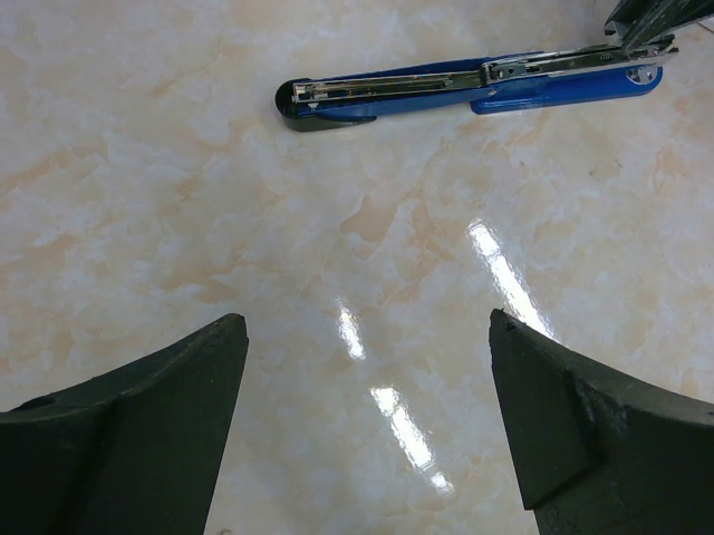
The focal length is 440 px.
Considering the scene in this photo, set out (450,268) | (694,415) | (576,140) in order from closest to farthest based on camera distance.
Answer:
(694,415) → (450,268) → (576,140)

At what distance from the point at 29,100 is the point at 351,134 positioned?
215 mm

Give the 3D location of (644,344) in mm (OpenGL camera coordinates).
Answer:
(201, -55, -308)

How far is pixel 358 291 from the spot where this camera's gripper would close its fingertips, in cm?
14.4

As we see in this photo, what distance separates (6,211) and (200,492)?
0.27 m

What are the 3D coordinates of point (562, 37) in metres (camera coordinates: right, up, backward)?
(0.154, 0.178, -0.331)

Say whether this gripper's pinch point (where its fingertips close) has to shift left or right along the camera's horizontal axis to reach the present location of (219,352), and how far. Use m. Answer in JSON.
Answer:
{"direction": "left", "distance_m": 0.042}

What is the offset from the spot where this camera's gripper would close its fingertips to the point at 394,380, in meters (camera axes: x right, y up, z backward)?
(0.020, -0.055, -0.139)

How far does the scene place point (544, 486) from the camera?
3.94 inches

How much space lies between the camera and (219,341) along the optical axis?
0.12 m

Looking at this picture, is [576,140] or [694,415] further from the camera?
[576,140]

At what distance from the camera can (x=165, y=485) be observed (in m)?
0.09

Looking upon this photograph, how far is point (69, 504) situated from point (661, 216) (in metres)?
0.38

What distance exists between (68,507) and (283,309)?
0.724ft

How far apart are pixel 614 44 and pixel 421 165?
16.0 cm

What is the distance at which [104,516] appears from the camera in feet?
0.24

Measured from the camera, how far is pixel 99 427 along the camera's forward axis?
0.07 metres

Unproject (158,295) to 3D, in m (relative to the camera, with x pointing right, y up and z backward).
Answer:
(-0.132, -0.018, -0.280)

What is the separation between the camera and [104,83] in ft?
0.96

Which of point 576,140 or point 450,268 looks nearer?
point 450,268

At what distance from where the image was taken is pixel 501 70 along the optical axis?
293 millimetres

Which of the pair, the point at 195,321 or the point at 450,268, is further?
the point at 450,268

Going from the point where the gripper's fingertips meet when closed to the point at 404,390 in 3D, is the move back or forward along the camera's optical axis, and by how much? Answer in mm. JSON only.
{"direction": "forward", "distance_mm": 139}

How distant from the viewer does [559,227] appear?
0.31m

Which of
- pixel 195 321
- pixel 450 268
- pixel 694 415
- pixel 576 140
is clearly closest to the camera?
pixel 694 415

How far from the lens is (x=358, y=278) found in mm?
294

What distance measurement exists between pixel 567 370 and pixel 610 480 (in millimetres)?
24
